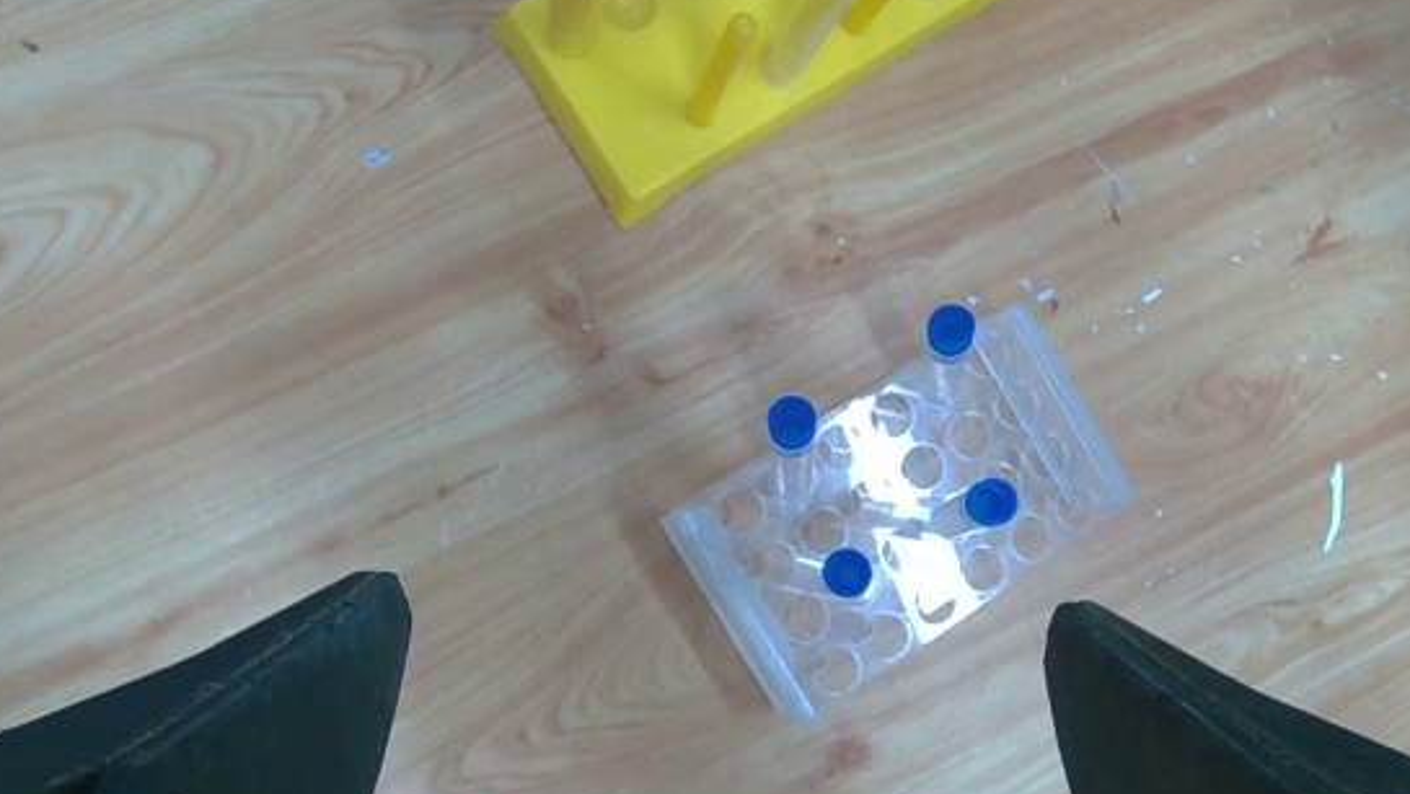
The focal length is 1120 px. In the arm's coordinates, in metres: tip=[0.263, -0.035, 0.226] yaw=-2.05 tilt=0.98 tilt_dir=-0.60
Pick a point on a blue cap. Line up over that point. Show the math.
Blue cap: at (847, 572)
Spot straight below the gripper: (607, 588)
Error right in the picture ≈ 0.058 m
Error up in the picture ≈ 0.006 m
Picture right, in the arm's axes = (cos(yaw), sin(yaw)) = (cos(-2.05), sin(-2.05)) = (-0.461, -0.887)
Picture up, in the arm's axes = (-sin(yaw), cos(yaw)) = (0.887, -0.461)
Move = error right × picture right + error up × picture up = 0.058 × (-0.461, -0.887) + 0.006 × (0.887, -0.461) = (-0.021, -0.054) m
Target = tip + move = (0.263, -0.035) + (-0.021, -0.054) = (0.242, -0.089) m
Distance to move = √((-0.021)² + (-0.054)²) = 0.058 m
Lined up to begin with (within 0.02 m)? 0.058 ≥ 0.02, so no
